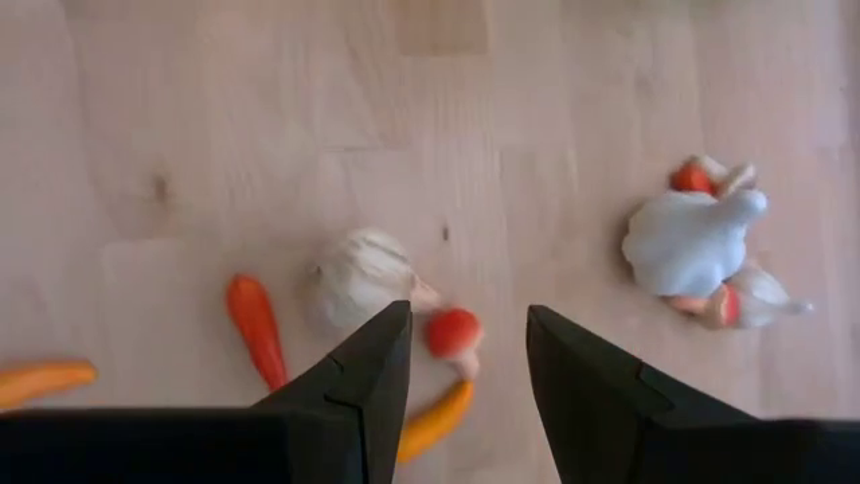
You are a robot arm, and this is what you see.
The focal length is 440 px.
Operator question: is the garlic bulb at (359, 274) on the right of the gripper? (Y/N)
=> N.
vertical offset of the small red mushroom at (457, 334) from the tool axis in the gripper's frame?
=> Down by 54 millimetres.
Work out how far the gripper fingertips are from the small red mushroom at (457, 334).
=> 98 millimetres.
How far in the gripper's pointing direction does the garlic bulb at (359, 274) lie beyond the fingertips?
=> 60 millimetres.
